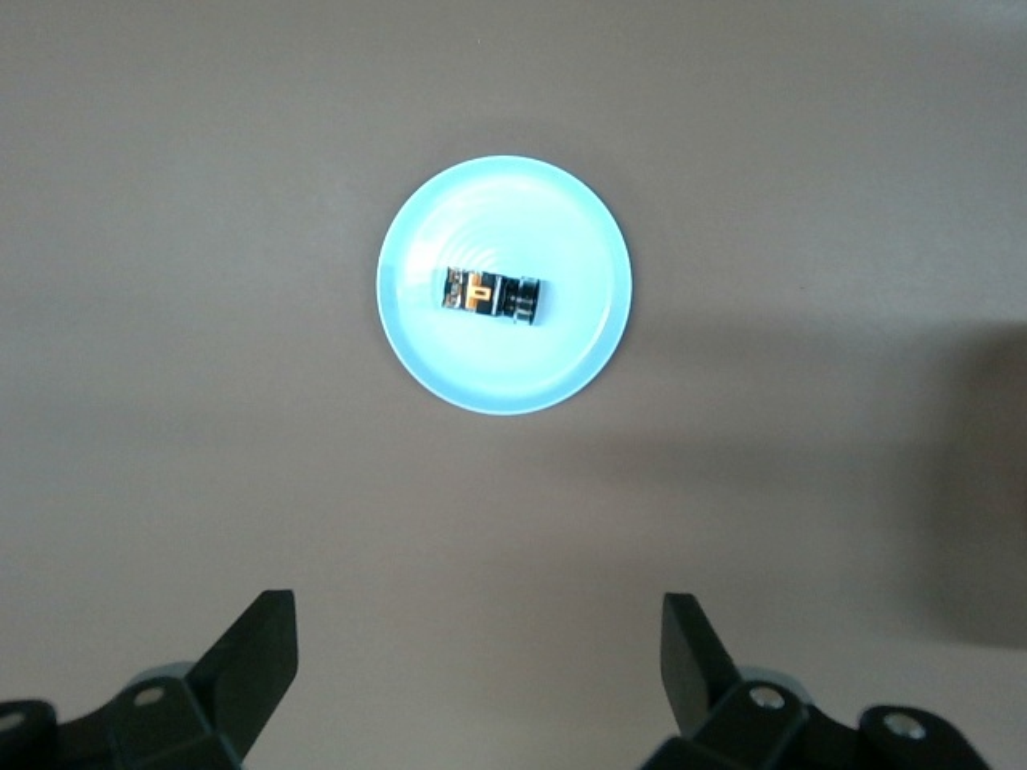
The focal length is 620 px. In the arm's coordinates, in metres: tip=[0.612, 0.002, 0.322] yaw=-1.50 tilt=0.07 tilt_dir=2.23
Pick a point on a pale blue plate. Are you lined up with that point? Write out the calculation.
Pale blue plate: at (504, 215)
Where the gripper would land: (529, 419)
Offset right in the picture: about -0.014 m
Offset up in the picture: about 0.153 m
Picture right, in the arm's axes = (cos(yaw), sin(yaw)) = (cos(-1.50), sin(-1.50)) = (0.071, -0.997)
Picture up, in the arm's axes = (-sin(yaw), cos(yaw)) = (0.997, 0.071)
Move = offset right * picture right + offset up * picture up = -0.014 * (0.071, -0.997) + 0.153 * (0.997, 0.071) = (0.152, 0.025) m
Target = tip + move = (0.612, 0.002) + (0.152, 0.025) = (0.764, 0.027) m
Length of the move = sqrt(0.152^2 + 0.025^2) = 0.154 m
Lined up (within 0.02 m)? 0.154 >= 0.02, so no
